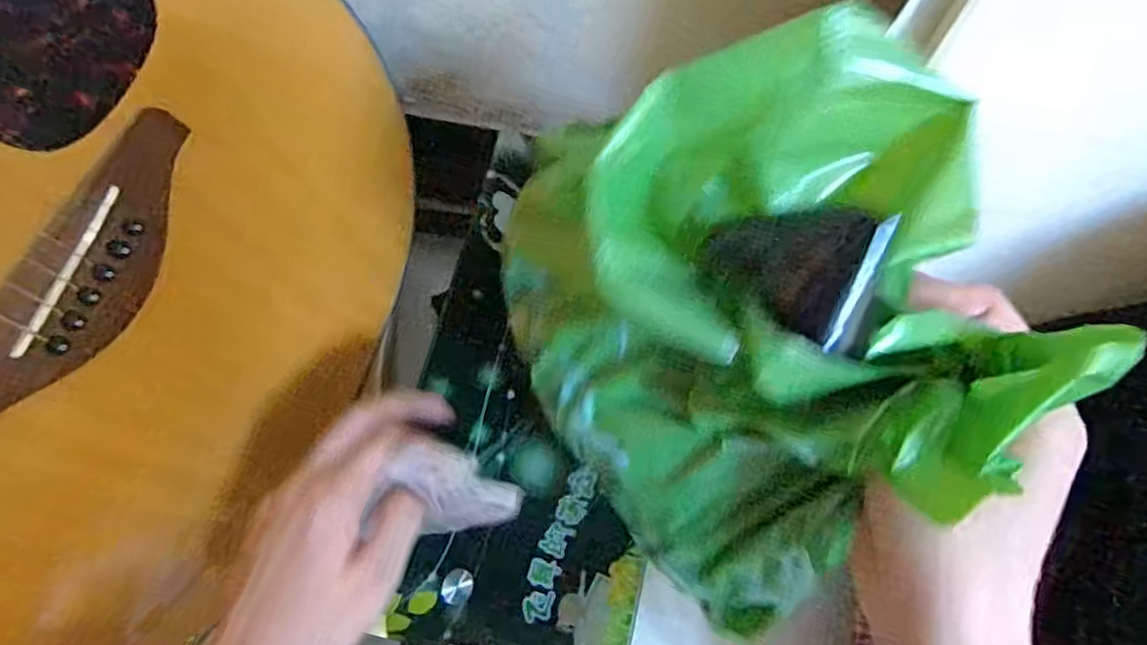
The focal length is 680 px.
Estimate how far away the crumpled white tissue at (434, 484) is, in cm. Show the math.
Opposite edges: (369, 499), (523, 495)
Physical size ≈ 7.6 cm
Size in the image = √((523 − 369)² + (499 − 495)²) = 154 px
Depth = focal length × physical size ÷ size in the image = 680 × 7.6 ÷ 154 = 33.6 cm
